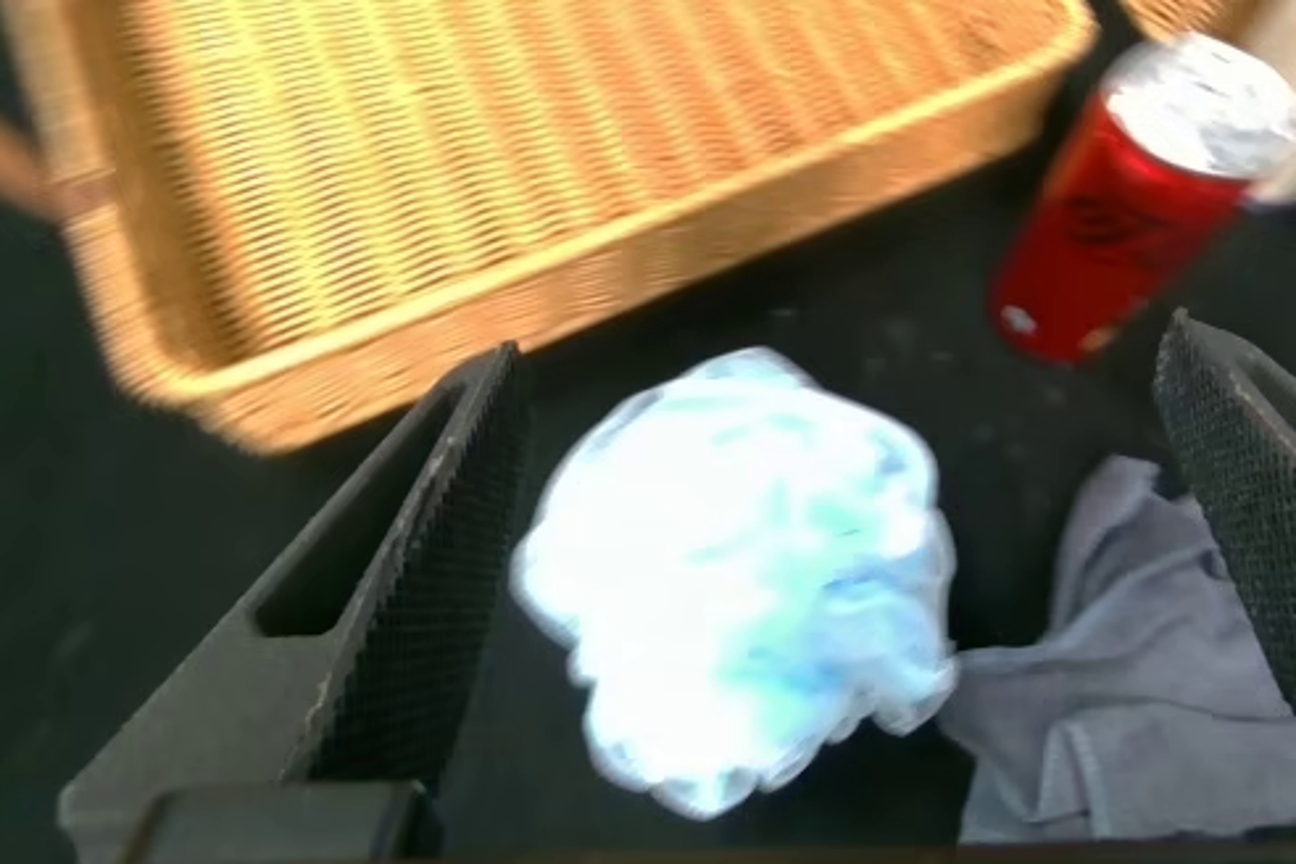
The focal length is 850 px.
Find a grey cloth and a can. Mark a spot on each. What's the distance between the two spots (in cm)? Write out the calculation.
Grey cloth: pixel (1126, 728), depth ≈ 30.1 cm
Can: pixel (1191, 111), depth ≈ 25.4 cm
Gap in the image plane ≈ 20.4 cm
Depth gap = 30.1 - 25.4 = 4.7 cm
Distance = √(gap in the image plane² + depth gap²) = √(20.4² + 4.7²) = 20.9 cm
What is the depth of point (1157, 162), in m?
0.251
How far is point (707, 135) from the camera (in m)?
0.404
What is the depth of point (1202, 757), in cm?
29.4
